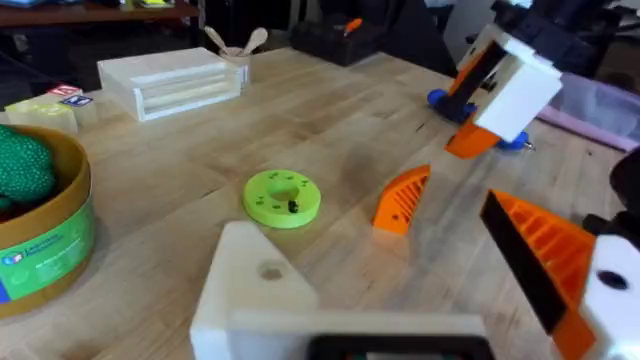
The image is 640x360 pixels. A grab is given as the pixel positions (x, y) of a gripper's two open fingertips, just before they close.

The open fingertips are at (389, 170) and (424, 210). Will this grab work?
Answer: Yes

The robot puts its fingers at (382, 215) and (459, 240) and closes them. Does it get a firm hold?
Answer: No

